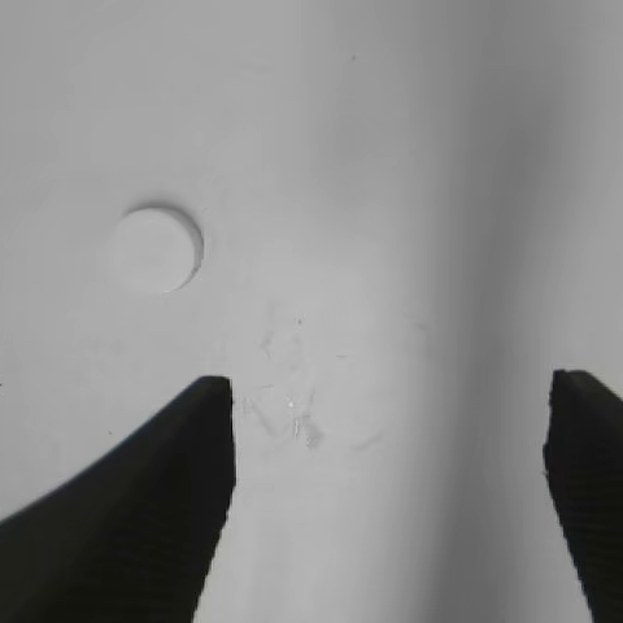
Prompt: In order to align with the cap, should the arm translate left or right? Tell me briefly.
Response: left

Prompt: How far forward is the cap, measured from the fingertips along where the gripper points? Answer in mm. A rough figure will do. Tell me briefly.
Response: Estimated 181 millimetres.

